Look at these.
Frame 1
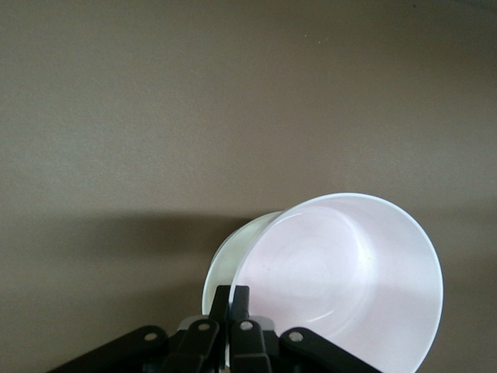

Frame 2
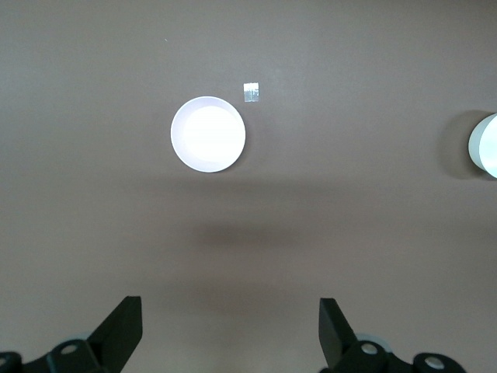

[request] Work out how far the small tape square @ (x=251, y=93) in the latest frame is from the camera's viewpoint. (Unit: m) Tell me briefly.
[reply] About 0.504 meters from the camera.
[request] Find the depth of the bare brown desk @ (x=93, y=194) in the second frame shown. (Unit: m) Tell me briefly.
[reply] Somewhere near 0.548 meters.
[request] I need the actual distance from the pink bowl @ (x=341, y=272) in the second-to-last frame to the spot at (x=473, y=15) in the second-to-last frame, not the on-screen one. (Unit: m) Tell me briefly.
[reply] They're about 0.332 meters apart.
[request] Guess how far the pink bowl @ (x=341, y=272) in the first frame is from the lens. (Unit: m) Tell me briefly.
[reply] About 0.186 meters from the camera.
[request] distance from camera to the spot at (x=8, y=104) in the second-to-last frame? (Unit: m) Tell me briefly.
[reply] About 0.193 meters.
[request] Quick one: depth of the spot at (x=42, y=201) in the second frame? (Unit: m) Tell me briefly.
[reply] Roughly 0.553 meters from the viewpoint.
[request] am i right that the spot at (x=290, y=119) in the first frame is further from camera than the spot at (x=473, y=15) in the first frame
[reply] Nope.
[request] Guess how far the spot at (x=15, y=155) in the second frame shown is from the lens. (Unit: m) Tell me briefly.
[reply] It's 0.535 meters away.
